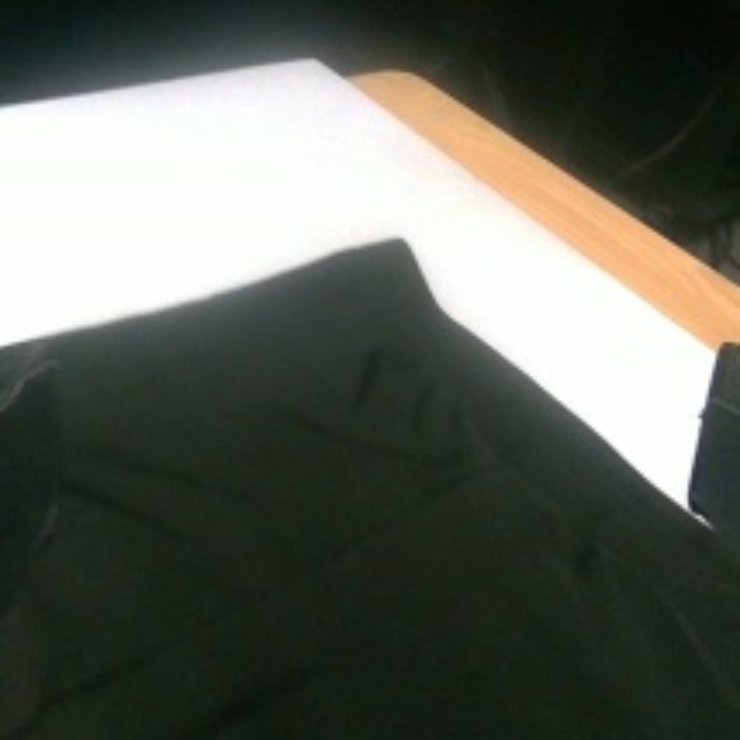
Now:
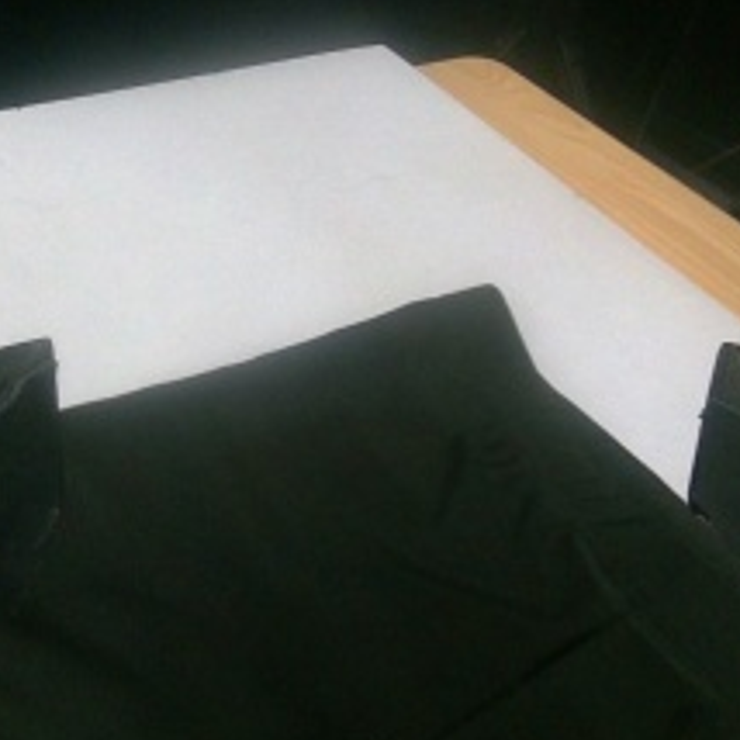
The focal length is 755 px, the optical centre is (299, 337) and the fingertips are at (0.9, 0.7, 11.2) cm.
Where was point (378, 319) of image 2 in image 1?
[309, 266]
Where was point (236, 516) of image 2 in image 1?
[199, 406]
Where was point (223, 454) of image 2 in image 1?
[187, 363]
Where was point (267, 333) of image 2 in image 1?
[222, 277]
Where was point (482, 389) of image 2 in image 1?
[393, 318]
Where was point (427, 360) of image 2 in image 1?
[348, 297]
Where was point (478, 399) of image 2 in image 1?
[390, 324]
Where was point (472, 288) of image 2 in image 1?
[385, 242]
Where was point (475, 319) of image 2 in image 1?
[387, 265]
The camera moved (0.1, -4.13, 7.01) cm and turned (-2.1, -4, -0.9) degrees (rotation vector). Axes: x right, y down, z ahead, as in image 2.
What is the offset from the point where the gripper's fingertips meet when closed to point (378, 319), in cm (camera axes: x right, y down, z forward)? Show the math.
Match in image 1: (309, 266)
Lens distortion: small
With the camera's turn undone = (309, 266) rotated by (2.1, 4, 0.9) degrees = (363, 238)
Shift in y = 238 - 319 = -81 px
Pixels from centre = 238 - 337 = -99 px
Depth = (focal length * move down - pixels from centre * move ahead) / shift = (755 * (-4.13) - (-99) * 7.01) / (-81) = (-3118.15 - (-693.99)) / (-81) = -2424.16 / (-81) = 29.9 cm
Right of the camera = (x - centre x) * depth / focal length = (378 - 299) * 29.9 / 755 = 3.1 cm
Down from the camera = (y - centre y) * depth / focal length = (319 - 337) * 29.9 / 755 = -0.7 cm
From the fingertips = (right, down, depth) - fingertips = (3.1, -0.7, 29.9) - (0.9, 0.7, 11.2) = (2.2, -1.4, 18.7) cm
Between the fingers? no
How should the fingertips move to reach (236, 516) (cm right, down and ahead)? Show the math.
Match in image 1: (199, 406)
Lens distortion: small
With the camera's turn undone = (199, 406) rotated by (2.1, 4, 0.9) degrees = (252, 377)
Shift in y = 377 - 516 = -139 px
Pixels from centre = 377 - 337 = 40 px
Depth = (focal length * move down - pixels from centre * move ahead) / shift = (755 * (-4.13) - 40 * 7.01) / (-139) = (-3118.15 - 280.4) / (-139) = -3398.55 / (-139) = 24.5 cm
Right of the camera = (x - centre x) * depth / focal length = (236 - 299) * 24.5 / 755 = -2.0 cm
Down from the camera = (y - centre y) * depth / focal length = (516 - 337) * 24.5 / 755 = 5.8 cm
From the fingertips = (right, down, depth) - fingertips = (-2.0, 5.8, 24.5) - (0.9, 0.7, 11.2) = (-2.9, 5.1, 13.3) cm
Between the fingers? no
